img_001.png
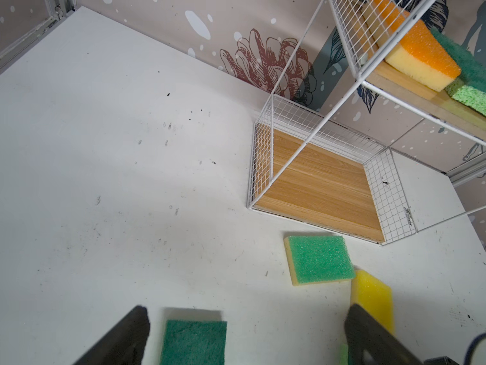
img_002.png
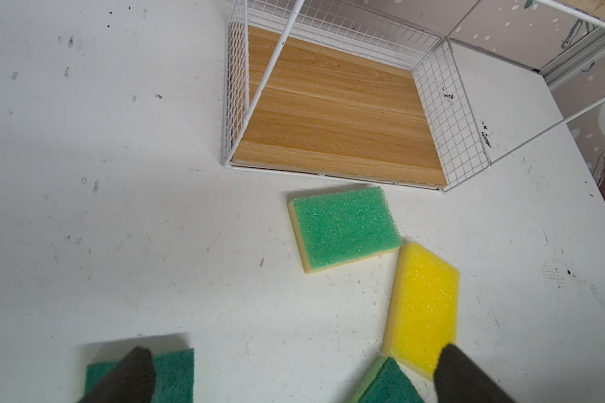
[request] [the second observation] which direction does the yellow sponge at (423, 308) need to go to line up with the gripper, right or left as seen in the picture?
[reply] left
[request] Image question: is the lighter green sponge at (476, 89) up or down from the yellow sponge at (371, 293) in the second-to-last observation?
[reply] up
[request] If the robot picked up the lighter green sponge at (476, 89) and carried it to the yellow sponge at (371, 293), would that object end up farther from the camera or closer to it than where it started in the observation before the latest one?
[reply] farther
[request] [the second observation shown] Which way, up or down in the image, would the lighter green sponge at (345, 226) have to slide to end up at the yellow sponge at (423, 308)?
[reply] down
